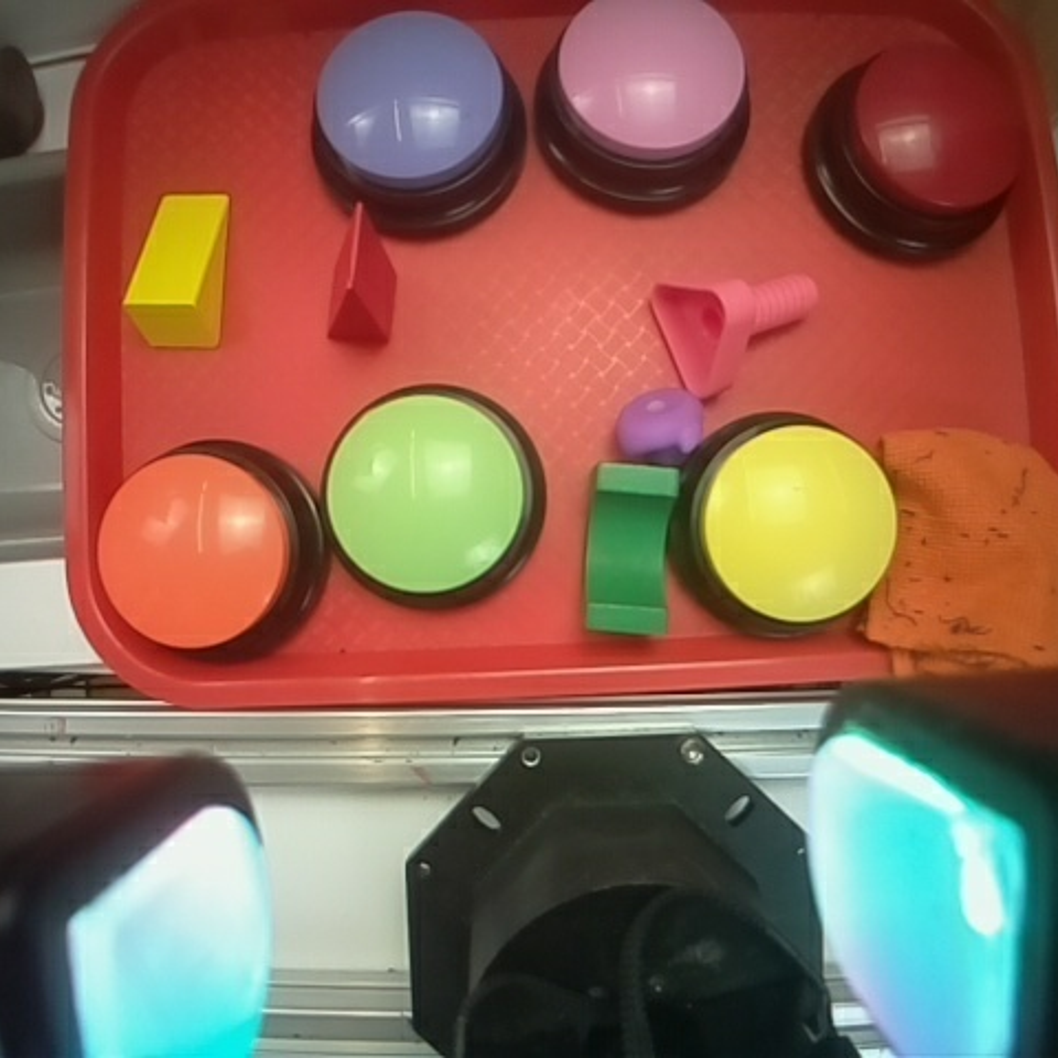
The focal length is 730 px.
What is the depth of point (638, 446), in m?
0.27
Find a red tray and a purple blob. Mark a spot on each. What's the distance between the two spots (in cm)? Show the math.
Red tray: pixel (538, 664), depth: about 28.5 cm
Purple blob: pixel (657, 426), depth: about 26.9 cm
Difference in the image plane: about 10.1 cm
Depth difference = 28.5 - 26.9 = 1.6 cm
Straight-line distance = sqrt(difference in the image plane^2 + depth difference^2) = sqrt(10.1^2 + 1.6^2) = 10.2 cm
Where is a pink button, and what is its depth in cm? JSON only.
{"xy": [646, 76], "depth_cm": 26.4}
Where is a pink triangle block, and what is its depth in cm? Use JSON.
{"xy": [710, 331], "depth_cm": 27.2}
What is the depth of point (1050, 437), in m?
0.29
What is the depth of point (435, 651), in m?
0.29
